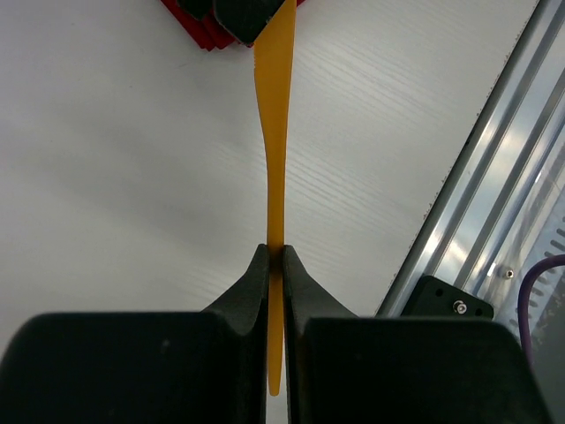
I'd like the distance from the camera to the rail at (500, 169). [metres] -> About 0.283m
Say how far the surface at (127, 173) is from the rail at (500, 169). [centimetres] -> About 29.3cm
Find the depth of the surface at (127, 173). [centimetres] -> About 24.7cm
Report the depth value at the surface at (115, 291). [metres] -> About 0.253m
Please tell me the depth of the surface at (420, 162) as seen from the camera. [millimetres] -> About 275mm
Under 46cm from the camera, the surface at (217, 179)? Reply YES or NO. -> YES
